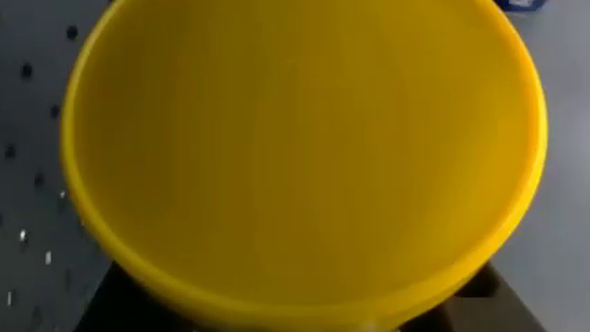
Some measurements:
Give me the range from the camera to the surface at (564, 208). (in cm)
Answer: ~31.5 cm
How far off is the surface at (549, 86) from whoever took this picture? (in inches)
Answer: ~15.1 in
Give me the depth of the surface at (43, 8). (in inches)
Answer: ~6.6 in
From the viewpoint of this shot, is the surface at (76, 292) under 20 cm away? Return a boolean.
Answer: false
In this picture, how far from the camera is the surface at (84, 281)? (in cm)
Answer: ~25.7 cm
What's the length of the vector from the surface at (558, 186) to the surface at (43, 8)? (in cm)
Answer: ~33.1 cm
